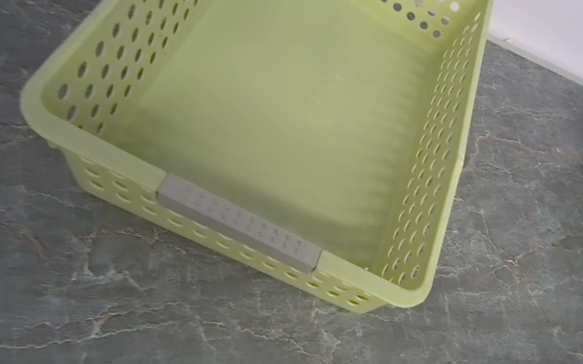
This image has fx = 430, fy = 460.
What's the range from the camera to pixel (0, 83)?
Approx. 31.4 centimetres.
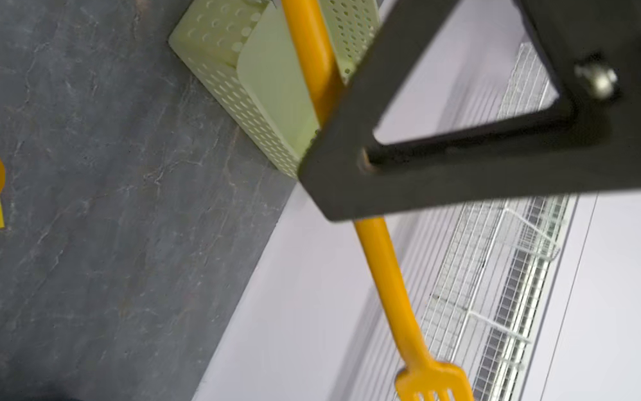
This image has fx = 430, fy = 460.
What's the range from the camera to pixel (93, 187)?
Approx. 39.3 centimetres.
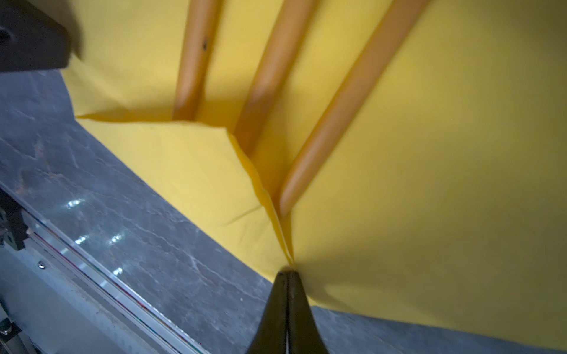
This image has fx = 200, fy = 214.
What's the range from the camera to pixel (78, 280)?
Approx. 20.7 centimetres.
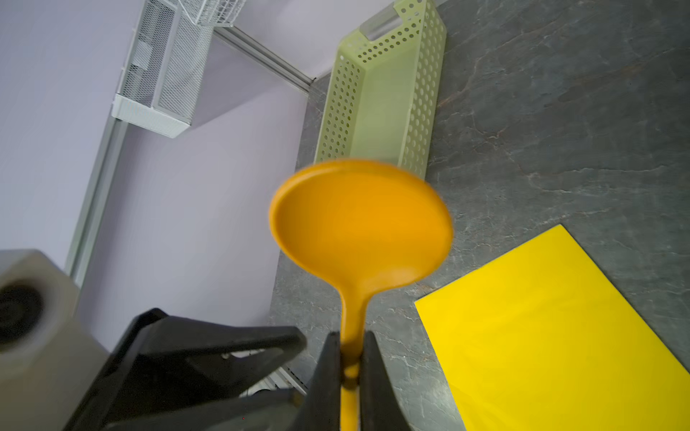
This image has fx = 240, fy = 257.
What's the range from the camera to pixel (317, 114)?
Approx. 67.1 centimetres.
